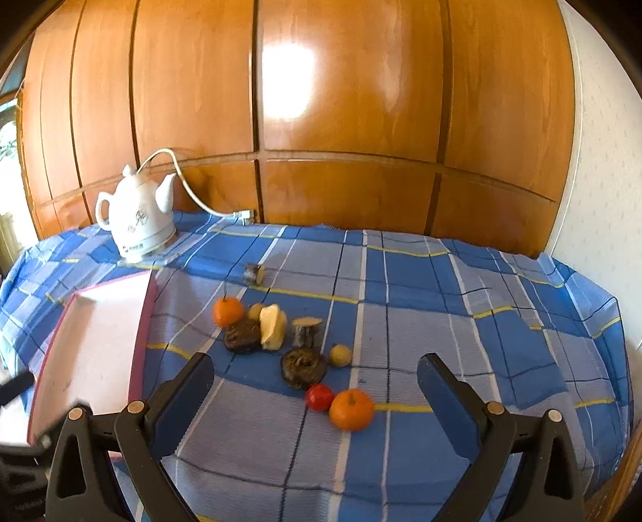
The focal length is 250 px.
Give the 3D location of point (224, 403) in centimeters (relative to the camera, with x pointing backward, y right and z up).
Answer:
(-20.2, -9.5, -13.8)

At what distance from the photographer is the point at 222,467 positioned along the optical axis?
13.5 cm

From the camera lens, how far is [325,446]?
0.566 feet

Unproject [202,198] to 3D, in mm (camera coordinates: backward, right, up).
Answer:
(-563, -295, 161)

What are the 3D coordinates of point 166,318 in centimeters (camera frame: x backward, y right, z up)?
(-27.5, -20.2, -7.2)

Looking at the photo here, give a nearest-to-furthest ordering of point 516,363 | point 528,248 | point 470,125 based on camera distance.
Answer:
1. point 516,363
2. point 470,125
3. point 528,248

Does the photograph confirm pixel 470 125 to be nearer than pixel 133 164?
Yes

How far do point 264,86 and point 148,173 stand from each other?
39.9cm

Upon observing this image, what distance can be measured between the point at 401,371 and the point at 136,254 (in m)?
0.52

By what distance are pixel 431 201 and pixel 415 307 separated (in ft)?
0.90

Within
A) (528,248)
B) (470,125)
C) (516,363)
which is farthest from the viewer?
(528,248)

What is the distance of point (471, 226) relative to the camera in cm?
50.4

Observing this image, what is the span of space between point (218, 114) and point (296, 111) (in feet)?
0.58

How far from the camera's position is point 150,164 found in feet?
1.72

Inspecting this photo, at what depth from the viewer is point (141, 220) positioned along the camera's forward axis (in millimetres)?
393

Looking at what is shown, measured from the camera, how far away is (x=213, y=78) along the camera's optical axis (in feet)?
1.31

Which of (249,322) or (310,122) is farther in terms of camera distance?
(310,122)

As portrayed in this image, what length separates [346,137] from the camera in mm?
453

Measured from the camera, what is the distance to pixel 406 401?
0.691ft

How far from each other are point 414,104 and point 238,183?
419 mm

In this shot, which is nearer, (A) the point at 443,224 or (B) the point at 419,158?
(B) the point at 419,158

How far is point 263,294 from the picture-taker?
0.35m

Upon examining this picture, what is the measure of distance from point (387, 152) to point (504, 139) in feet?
0.91
